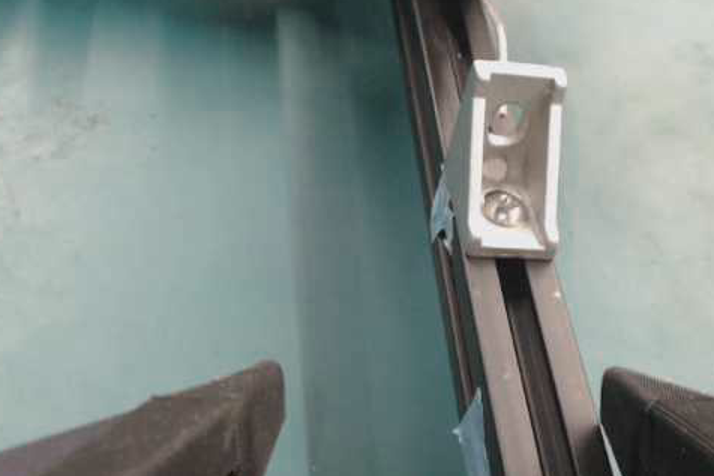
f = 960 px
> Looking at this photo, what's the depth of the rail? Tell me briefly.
0.161 m, roughly.
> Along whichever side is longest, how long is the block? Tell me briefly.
It comes to about 0.038 m.
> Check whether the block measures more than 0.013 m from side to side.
yes
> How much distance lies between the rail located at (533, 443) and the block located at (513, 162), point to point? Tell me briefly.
~0.067 m
